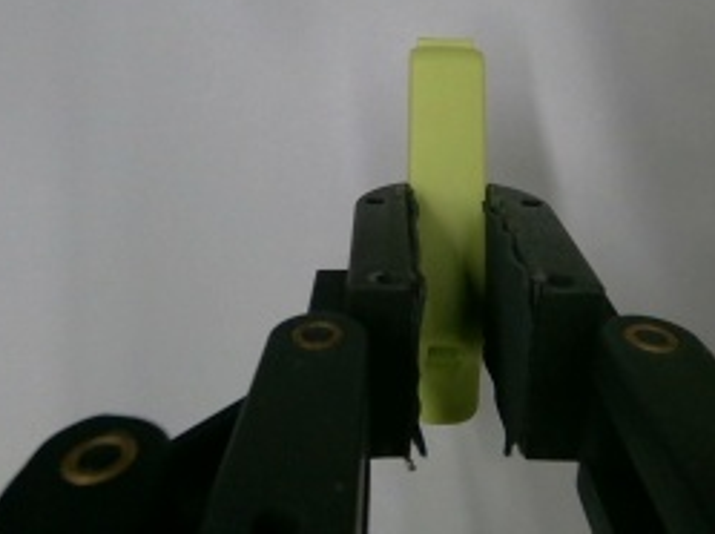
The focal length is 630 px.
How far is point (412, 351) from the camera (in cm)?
7.0
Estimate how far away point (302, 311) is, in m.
0.14
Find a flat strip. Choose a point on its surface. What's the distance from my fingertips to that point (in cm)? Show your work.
Where the fingertips would meet: at (433, 225), depth ≈ 11.2 cm
Flat strip: at (446, 245), depth ≈ 8.8 cm
Ahead = object depth - fingertip depth = 8.8 - 11.2 = -2.4 cm
Right of the fingertips ≈ 0.0 cm
Down from the fingertips ≈ 0.1 cm
Straight-line distance = sqrt(ahead^2 + right^2 + down^2) = sqrt((-2.4)^2 + 0.0^2 + 0.1^2) = 2.4 cm
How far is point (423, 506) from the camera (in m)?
0.13
